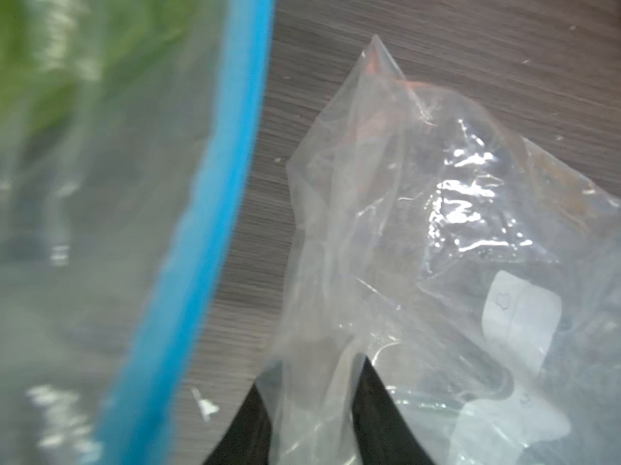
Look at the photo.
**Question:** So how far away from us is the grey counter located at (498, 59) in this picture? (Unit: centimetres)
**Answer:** 15.5 cm

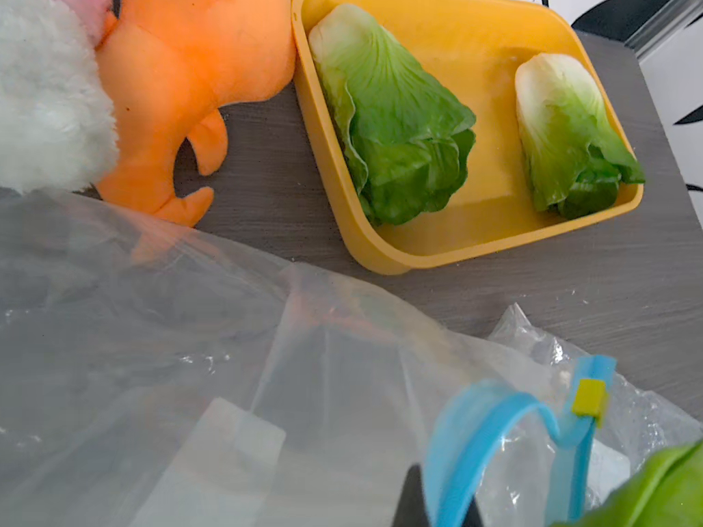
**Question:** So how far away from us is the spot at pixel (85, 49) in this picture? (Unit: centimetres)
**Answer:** 26.8 cm

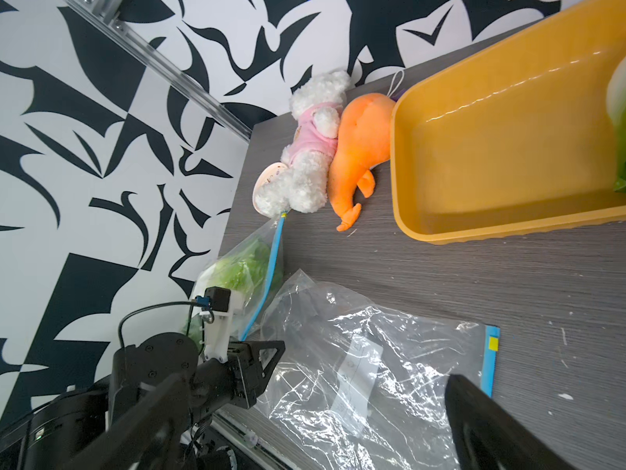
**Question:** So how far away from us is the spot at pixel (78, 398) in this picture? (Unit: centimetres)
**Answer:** 27.4 cm

